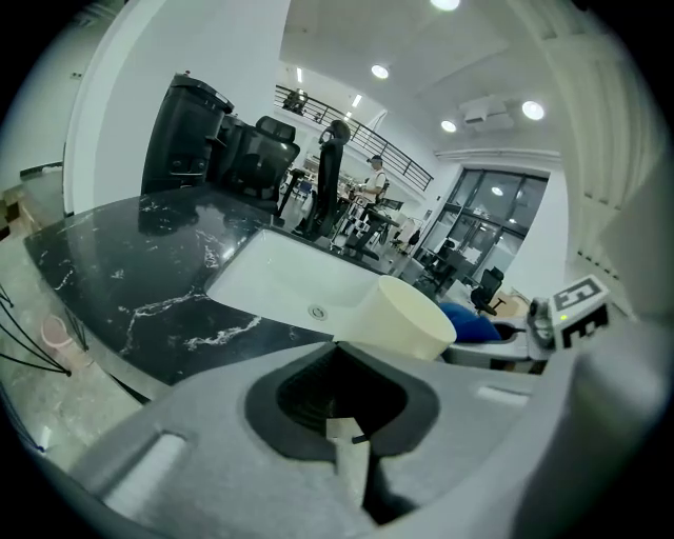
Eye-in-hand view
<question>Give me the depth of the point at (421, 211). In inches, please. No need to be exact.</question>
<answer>228</answer>
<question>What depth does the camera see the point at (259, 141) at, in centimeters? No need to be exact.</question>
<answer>102</answer>
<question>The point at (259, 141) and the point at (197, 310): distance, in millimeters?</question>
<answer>1466</answer>
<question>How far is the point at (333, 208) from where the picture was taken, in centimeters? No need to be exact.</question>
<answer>89</answer>
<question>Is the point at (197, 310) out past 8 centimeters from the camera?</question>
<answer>Yes</answer>
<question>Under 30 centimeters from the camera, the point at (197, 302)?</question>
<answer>Yes</answer>
